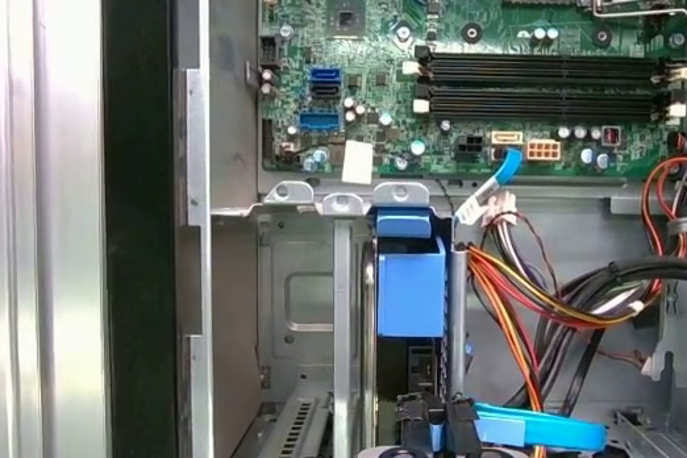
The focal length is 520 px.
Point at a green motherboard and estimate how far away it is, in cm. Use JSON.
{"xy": [428, 36], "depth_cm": 29.3}
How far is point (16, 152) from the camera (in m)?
0.310
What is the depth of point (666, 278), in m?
0.249
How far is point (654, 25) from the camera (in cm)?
29.1
